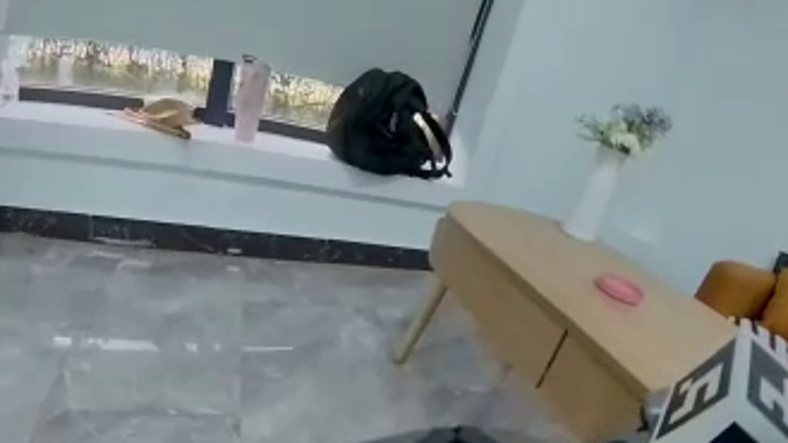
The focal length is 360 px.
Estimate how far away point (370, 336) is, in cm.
99.0
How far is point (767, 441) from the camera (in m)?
0.108
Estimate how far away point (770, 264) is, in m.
1.218
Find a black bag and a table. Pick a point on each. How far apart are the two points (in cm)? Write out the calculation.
Black bag: pixel (386, 125), depth ~ 106.2 cm
Table: pixel (556, 290), depth ~ 50.0 cm
Gap in the image plane ~ 56.4 cm
Depth gap = 106.2 - 50.0 = 56.2 cm
Total distance = sqrt(gap in the image plane**2 + depth gap**2) = sqrt(56.4**2 + 56.2**2) = 79.6 cm
